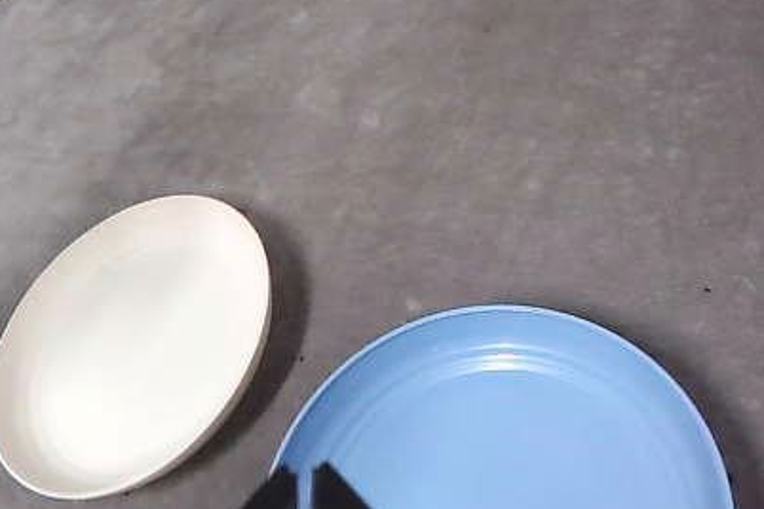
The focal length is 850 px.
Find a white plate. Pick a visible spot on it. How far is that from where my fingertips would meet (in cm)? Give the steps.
Where the fingertips would meet: pixel (307, 493), depth ≈ 12.3 cm
White plate: pixel (133, 346), depth ≈ 52.7 cm
Forward = object depth − fingertip depth = 52.7 − 12.3 = 40.4 cm
Right of the fingertips ≈ -10.3 cm
Down from the fingertips ≈ 0.7 cm
Distance = √(forward² + right² + down²) = √(40.4² + (-10.3)² + 0.7²) = 41.7 cm
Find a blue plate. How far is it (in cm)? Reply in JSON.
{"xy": [523, 500], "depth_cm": 36.9}
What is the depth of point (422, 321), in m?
0.41
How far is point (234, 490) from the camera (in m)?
0.44
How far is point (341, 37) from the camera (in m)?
0.60
